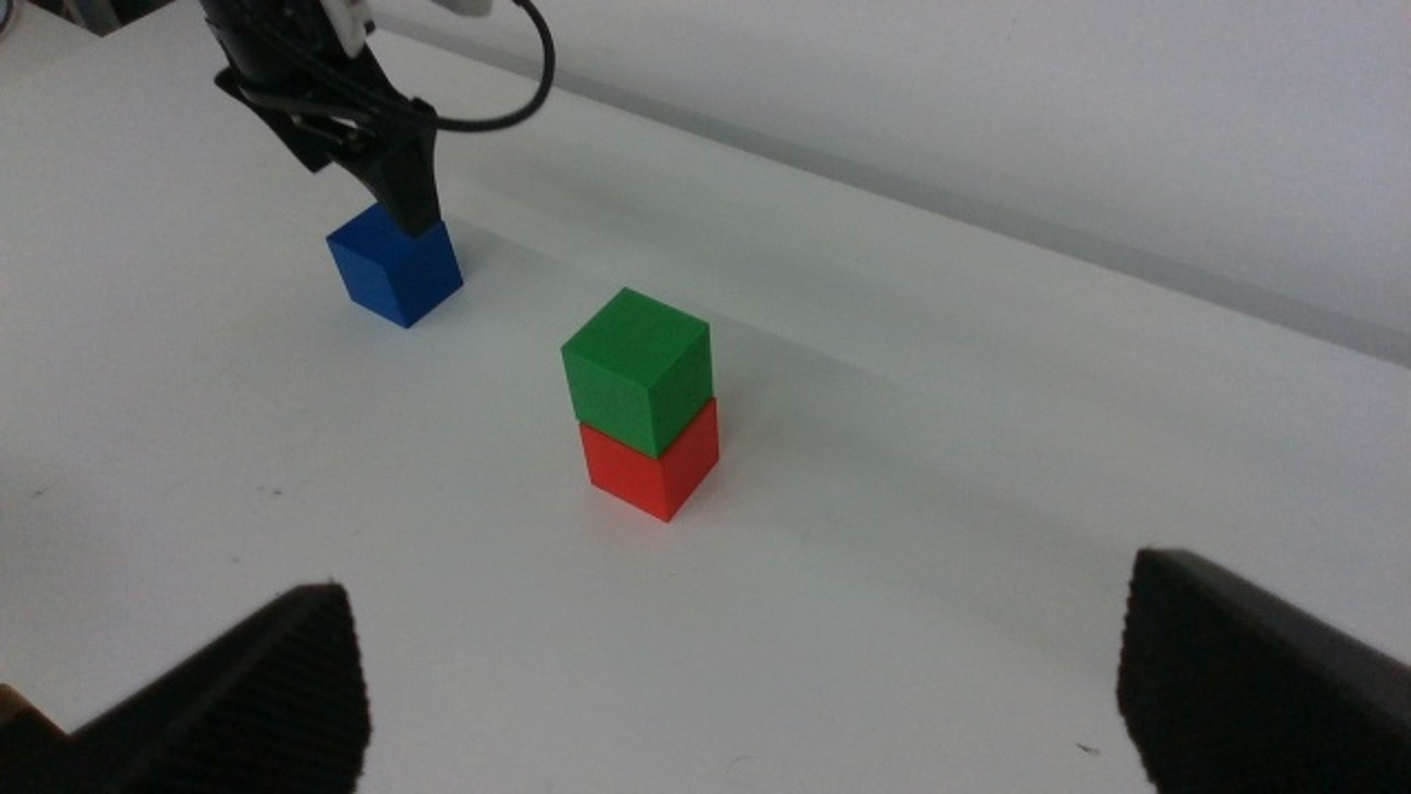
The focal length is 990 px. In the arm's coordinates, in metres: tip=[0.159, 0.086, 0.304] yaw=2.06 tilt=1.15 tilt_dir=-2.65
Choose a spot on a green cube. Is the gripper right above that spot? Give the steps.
Green cube: pixel (636, 367)
Going straight down, the gripper lands: below the image
Offset right in the image ≈ -0.037 m
Offset up in the image ≈ 0.264 m
Image right, in the arm's axes = (cos(yaw), sin(yaw)) = (cos(2.06), sin(2.06)) = (-0.470, 0.883)
Image up, in the arm's axes = (-sin(yaw), cos(yaw)) = (-0.883, -0.470)
Move = offset right × image right + offset up × image up = -0.037 × (-0.470, 0.883) + 0.264 × (-0.883, -0.470) = (-0.216, -0.157) m
New position = tip + move = (0.159, 0.086) + (-0.216, -0.157) = (-0.057, -0.071) m
Distance to move = √((-0.216)² + (-0.157)²) = 0.267 m
Lined up (within 0.02 m)? 0.267 ≥ 0.02, so no
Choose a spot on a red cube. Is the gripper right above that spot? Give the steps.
Red cube: pixel (651, 466)
Going straight down, the gripper lands: below the image
Offset right in the image ≈ -0.032 m
Offset up in the image ≈ 0.259 m
Image right, in the arm's axes = (cos(yaw), sin(yaw)) = (cos(2.06), sin(2.06)) = (-0.470, 0.883)
Image up, in the arm's axes = (-sin(yaw), cos(yaw)) = (-0.883, -0.470)
Move = offset right × image right + offset up × image up = -0.032 × (-0.470, 0.883) + 0.259 × (-0.883, -0.470) = (-0.214, -0.150) m
New position = tip + move = (0.159, 0.086) + (-0.214, -0.150) = (-0.055, -0.064) m
Distance to move = √((-0.214)² + (-0.150)²) = 0.261 m
Lined up (within 0.02 m)? 0.261 ≥ 0.02, so no
